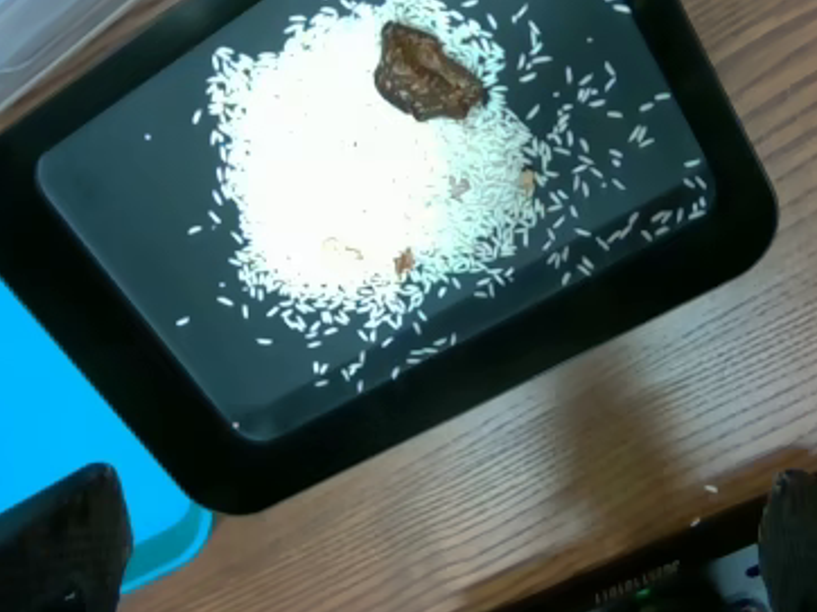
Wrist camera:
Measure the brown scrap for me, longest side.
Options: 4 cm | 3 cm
4 cm
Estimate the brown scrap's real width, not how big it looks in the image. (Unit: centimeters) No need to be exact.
3 cm
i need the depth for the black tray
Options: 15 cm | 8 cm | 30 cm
30 cm
